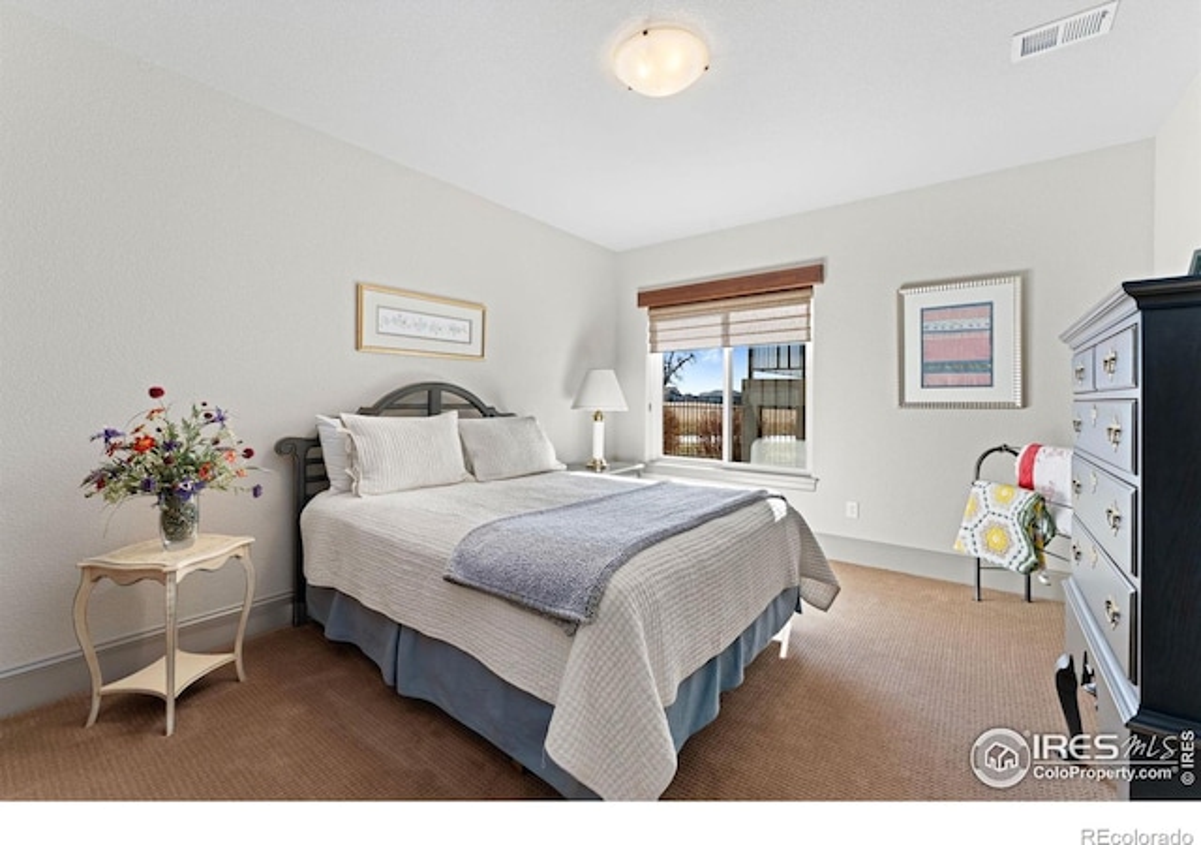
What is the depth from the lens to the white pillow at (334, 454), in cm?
263.7
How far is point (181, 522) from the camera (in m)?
1.928
